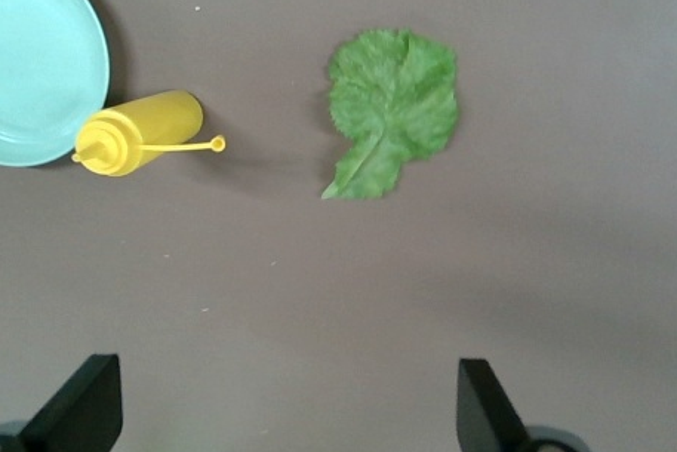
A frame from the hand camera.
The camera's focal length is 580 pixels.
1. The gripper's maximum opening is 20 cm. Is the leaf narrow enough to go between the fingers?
Yes
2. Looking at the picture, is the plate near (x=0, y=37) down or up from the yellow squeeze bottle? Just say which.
up
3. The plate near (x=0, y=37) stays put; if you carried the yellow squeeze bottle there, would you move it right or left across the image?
left
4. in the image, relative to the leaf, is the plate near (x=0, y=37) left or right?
left
